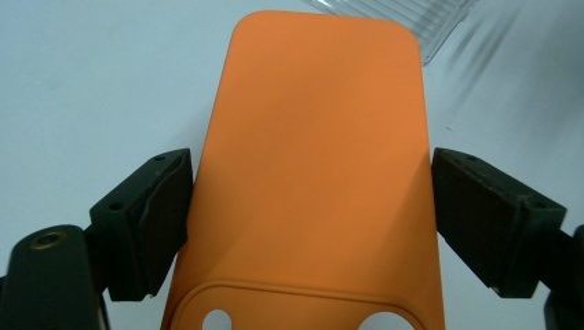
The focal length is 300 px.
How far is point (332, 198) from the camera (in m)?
0.088
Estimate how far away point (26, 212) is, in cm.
17.1
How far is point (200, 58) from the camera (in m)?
0.219
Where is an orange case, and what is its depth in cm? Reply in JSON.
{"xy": [309, 253], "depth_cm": 8.1}
